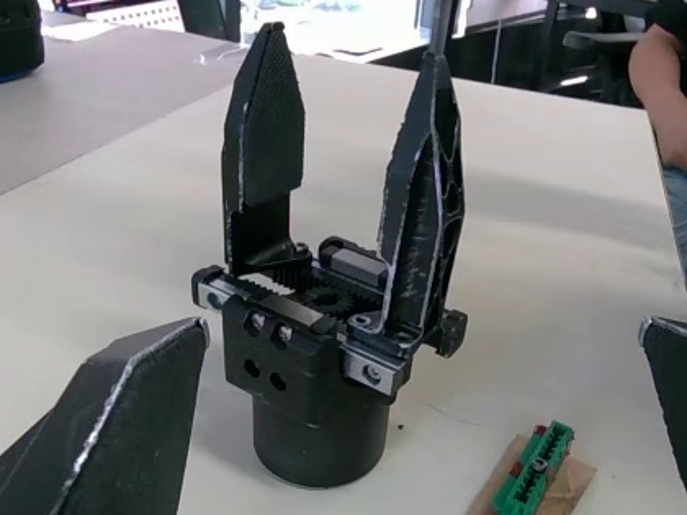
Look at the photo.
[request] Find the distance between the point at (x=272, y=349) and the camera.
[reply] 0.182 m
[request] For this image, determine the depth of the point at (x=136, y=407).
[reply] 0.075 m
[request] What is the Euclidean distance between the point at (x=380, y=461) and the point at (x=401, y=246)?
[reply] 0.095 m
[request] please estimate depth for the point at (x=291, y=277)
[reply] 0.217 m
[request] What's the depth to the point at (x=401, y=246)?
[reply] 0.170 m
